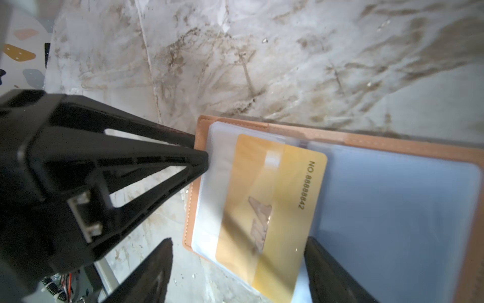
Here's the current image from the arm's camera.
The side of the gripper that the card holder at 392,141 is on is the right.
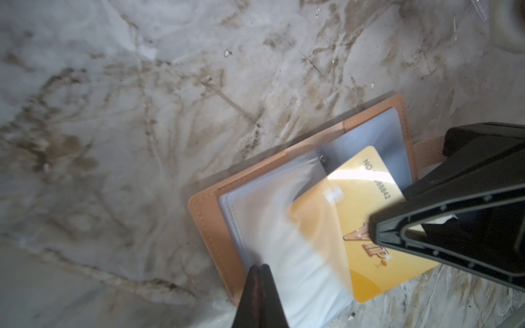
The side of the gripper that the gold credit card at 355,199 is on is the right.
